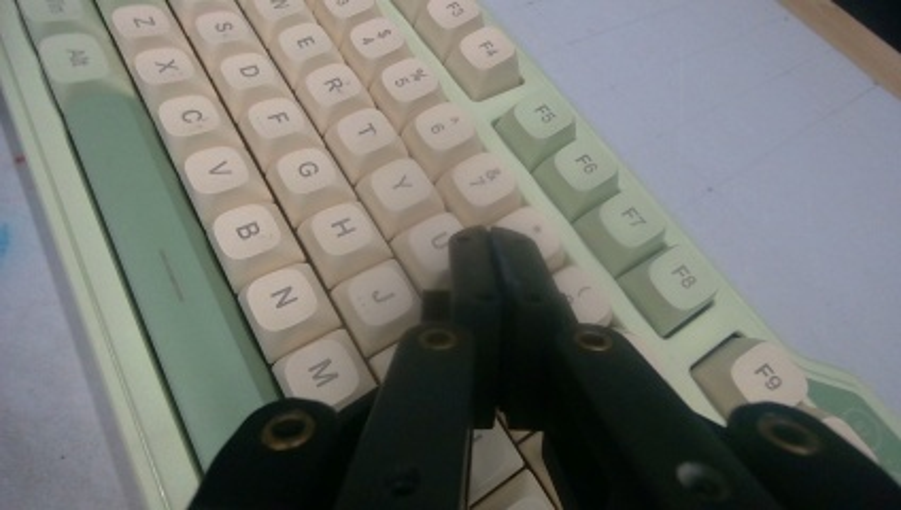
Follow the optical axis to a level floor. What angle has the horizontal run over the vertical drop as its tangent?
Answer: 29 degrees
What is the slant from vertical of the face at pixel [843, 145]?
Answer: 90 degrees
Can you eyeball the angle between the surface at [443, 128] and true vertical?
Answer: 82 degrees
